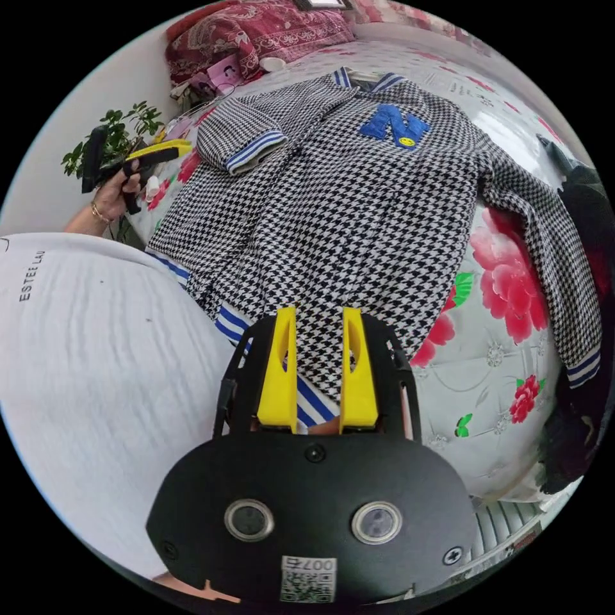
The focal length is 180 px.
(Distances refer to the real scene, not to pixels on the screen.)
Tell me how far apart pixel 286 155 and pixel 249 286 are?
0.242m

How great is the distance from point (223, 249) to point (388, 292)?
27.2 cm

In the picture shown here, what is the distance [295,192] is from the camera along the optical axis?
0.813 ft

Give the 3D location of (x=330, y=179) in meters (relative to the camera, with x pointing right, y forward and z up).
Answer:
(0.031, 0.212, 0.191)

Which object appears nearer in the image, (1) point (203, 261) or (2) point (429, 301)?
(2) point (429, 301)

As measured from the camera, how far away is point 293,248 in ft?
0.808

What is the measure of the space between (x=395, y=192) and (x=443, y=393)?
0.907 feet

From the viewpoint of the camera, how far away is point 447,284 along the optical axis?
0.594ft

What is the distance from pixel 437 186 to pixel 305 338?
271mm

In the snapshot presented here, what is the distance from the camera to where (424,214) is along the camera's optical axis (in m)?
0.179

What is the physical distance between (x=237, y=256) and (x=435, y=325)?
12.37 inches

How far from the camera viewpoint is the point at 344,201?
209mm

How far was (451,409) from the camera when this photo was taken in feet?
0.605

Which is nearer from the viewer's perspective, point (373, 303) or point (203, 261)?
point (373, 303)

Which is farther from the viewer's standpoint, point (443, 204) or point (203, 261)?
point (203, 261)

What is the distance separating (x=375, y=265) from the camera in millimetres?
206

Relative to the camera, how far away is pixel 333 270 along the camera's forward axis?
0.220 m

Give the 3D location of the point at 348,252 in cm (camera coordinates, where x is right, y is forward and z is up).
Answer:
(5.0, 21.4, 7.9)

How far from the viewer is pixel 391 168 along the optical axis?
18.6 cm

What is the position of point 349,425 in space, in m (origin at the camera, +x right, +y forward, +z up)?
(0.015, 0.059, -0.041)

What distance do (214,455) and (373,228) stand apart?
251 mm
